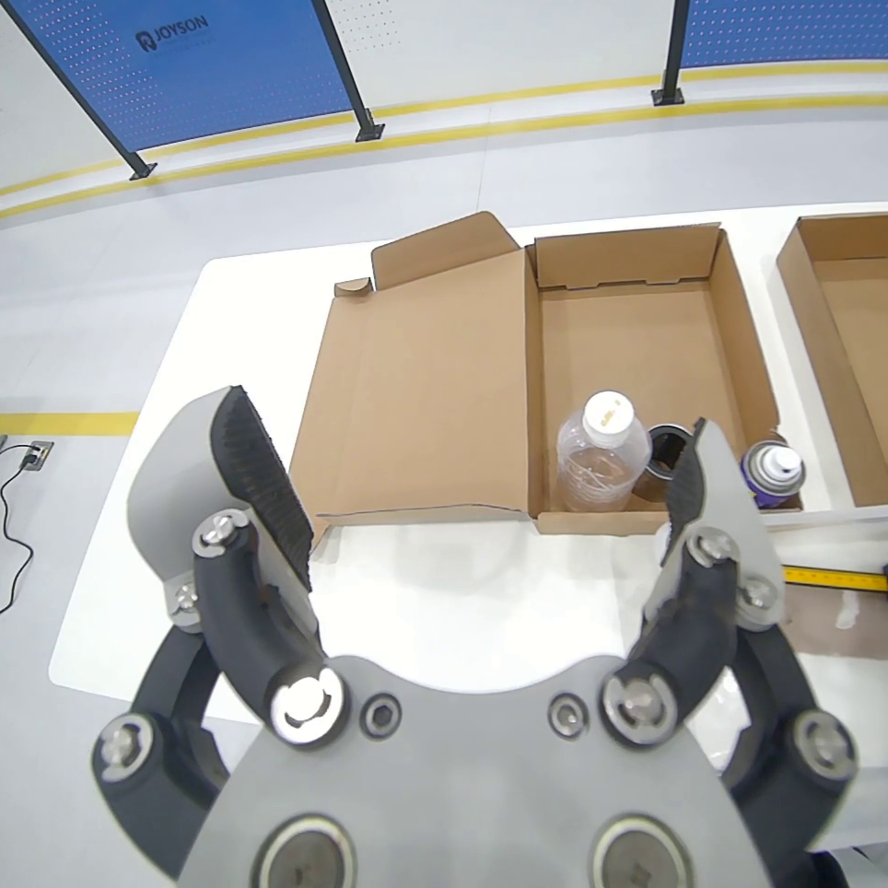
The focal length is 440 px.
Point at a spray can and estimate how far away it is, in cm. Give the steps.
Pixel: (772, 472)
Opposite edges: (760, 442), (787, 500)
Span in pixels = √((787 − 760)² + (500 − 442)²) = 64 px
Actual span ≈ 4.7 cm
Distance from the camera = focal length × actual span ÷ span in pixels = 440 × 4.7 ÷ 64 = 32.3 cm
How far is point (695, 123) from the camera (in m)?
1.909
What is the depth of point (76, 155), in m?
2.430
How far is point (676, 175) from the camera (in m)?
1.771
